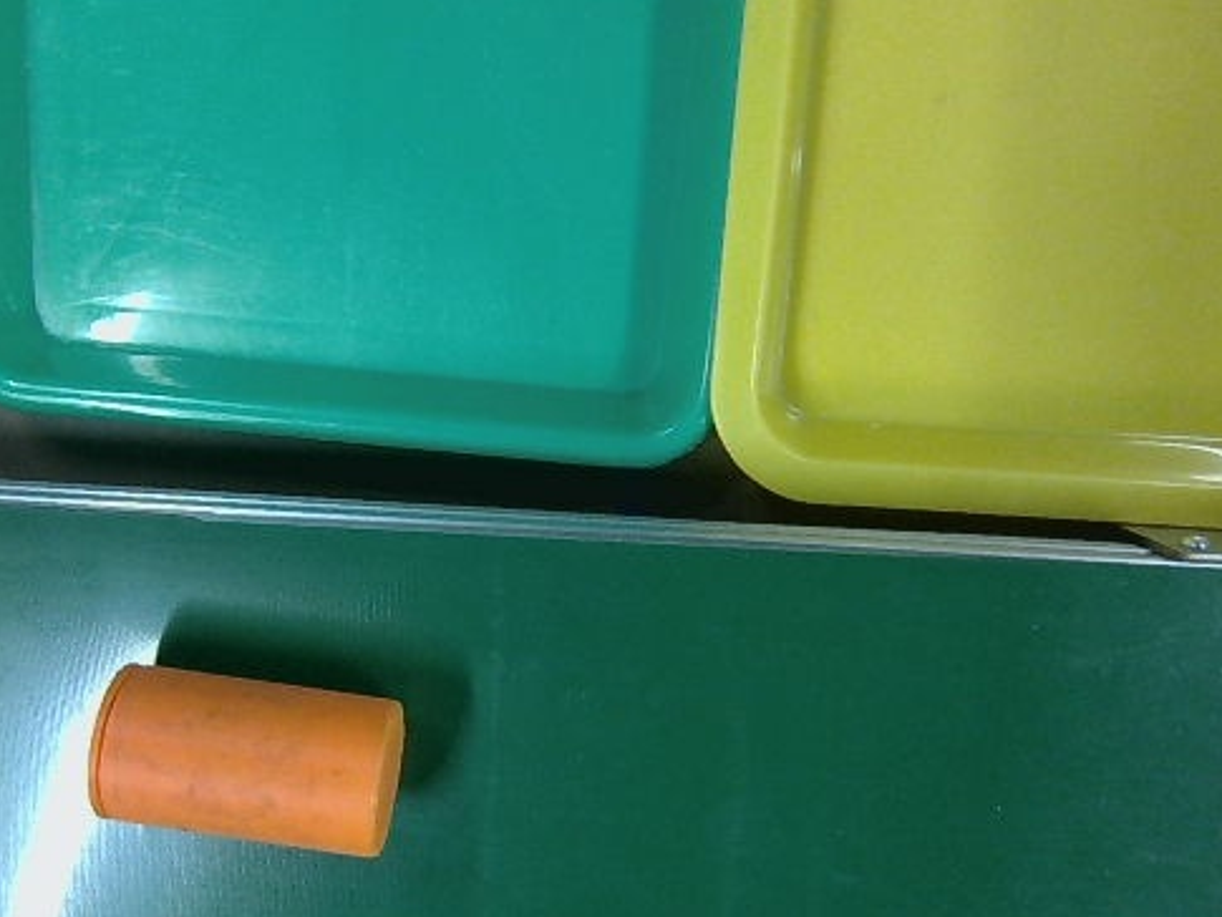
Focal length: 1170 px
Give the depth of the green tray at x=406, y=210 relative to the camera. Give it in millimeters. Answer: 377 mm.
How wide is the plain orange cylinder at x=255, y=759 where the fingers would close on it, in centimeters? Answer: 4.3 cm.
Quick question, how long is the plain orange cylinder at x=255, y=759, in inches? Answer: 3.3 in.
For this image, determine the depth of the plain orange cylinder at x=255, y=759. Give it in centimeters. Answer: 32.1 cm.
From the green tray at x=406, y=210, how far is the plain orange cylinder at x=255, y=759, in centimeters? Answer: 18.1 cm.
